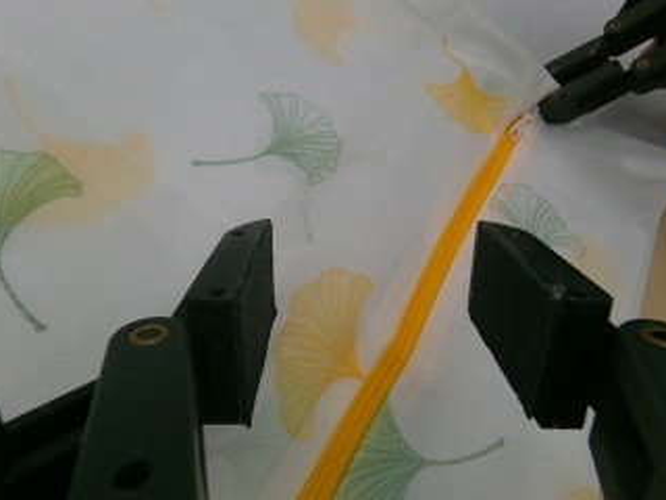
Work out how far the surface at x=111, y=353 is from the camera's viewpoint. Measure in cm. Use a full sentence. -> The estimated depth of the surface at x=111, y=353 from the camera is 6.7 centimeters.
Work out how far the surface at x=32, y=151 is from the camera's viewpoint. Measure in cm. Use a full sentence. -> The estimated depth of the surface at x=32, y=151 from the camera is 15.2 centimeters.
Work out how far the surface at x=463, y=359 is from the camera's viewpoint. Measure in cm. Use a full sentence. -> The estimated depth of the surface at x=463, y=359 from the camera is 17.8 centimeters.
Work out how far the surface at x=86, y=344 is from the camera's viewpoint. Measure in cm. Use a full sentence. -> The estimated depth of the surface at x=86, y=344 from the camera is 13.7 centimeters.
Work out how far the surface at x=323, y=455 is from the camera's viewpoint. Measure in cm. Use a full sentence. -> The estimated depth of the surface at x=323, y=455 from the camera is 14.7 centimeters.
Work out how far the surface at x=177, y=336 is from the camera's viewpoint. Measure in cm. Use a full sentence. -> The estimated depth of the surface at x=177, y=336 from the camera is 7.1 centimeters.
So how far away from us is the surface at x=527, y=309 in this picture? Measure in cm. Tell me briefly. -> The camera depth at the surface at x=527, y=309 is 8.2 centimeters.
